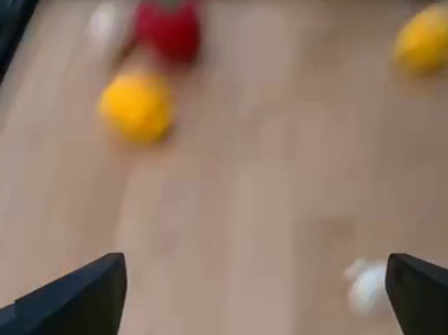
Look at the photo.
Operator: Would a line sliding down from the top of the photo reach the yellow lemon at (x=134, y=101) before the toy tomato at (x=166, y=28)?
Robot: no
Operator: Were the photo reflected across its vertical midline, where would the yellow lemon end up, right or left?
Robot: right
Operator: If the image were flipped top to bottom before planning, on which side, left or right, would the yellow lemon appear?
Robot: left
